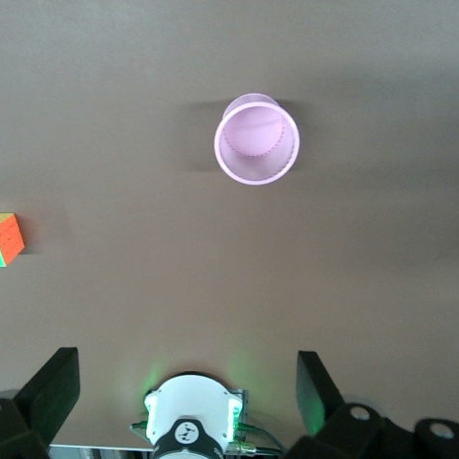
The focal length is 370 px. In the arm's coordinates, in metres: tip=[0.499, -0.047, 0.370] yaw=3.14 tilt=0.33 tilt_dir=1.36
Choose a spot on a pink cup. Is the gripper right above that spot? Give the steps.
Pink cup: at (256, 136)
Where the gripper would land: (221, 169)
Offset right in the picture ≈ 0.046 m
Offset up in the picture ≈ 0.046 m
Picture right, in the arm's axes = (cos(yaw), sin(yaw)) = (cos(3.14), sin(3.14)) = (-1.000, 0.002)
Picture up, in the arm's axes = (-sin(yaw), cos(yaw)) = (-0.002, -1.000)
Move = offset right × picture right + offset up × picture up = 0.046 × (-1.000, 0.002) + 0.046 × (-0.002, -1.000) = (-0.046, -0.046) m
Target = tip + move = (0.499, -0.047) + (-0.046, -0.046) = (0.453, -0.093) m
Length of the move = √((-0.046)² + (-0.046)²) = 0.065 m
Lined up (within 0.02 m)? 0.065 ≥ 0.02, so no
